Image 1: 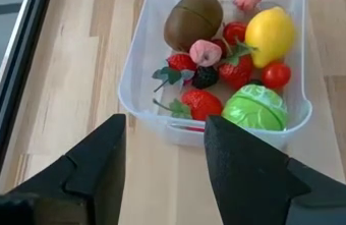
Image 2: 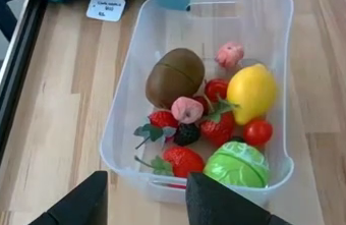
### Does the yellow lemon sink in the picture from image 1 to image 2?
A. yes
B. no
A. yes

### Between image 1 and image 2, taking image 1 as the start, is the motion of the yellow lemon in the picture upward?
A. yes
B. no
B. no

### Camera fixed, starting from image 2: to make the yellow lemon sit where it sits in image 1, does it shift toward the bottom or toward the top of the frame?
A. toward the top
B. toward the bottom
A. toward the top

